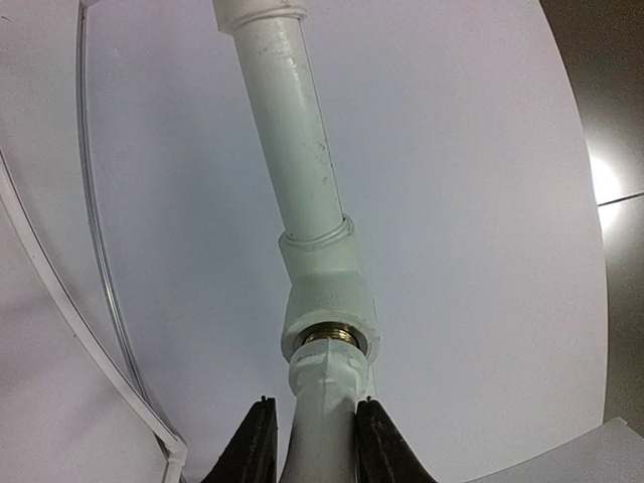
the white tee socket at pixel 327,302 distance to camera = 0.123 m
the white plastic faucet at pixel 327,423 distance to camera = 0.084 m
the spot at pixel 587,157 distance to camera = 0.519 m
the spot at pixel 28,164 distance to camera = 0.375 m
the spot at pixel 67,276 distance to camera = 0.432 m
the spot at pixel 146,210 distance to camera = 0.554 m
